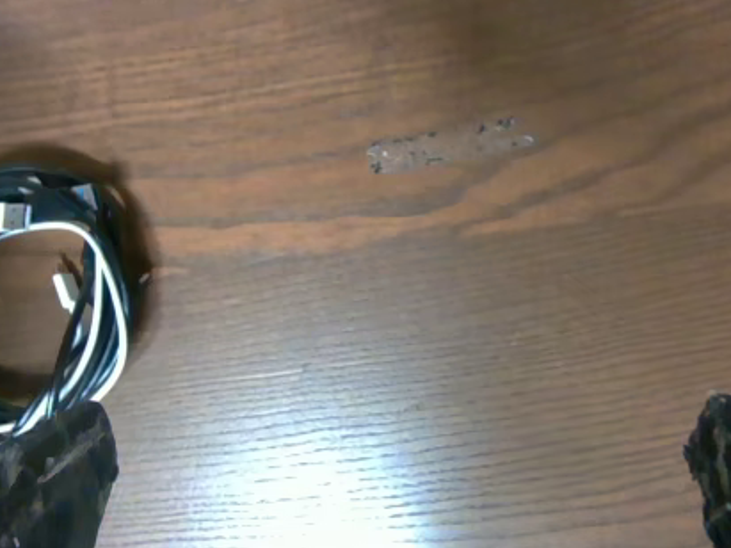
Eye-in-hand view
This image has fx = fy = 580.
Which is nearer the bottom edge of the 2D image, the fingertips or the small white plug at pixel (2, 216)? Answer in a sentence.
The fingertips are nearer the bottom of the 2D image than the small white plug at pixel (2, 216).
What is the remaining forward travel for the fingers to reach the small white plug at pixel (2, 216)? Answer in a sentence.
Along the gripper's pointing direction, the small white plug at pixel (2, 216) lies ahead of the fingertips by 18.5cm.
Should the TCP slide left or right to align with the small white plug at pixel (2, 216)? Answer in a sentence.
From the hand's current position, the small white plug at pixel (2, 216) is to the left.
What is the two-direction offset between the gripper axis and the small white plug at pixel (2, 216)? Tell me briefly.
The gripper should go 18.9cm to the left and 2.9cm down.
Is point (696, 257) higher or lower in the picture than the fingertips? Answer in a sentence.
In the picture, point (696, 257) appears higher than the fingertips.
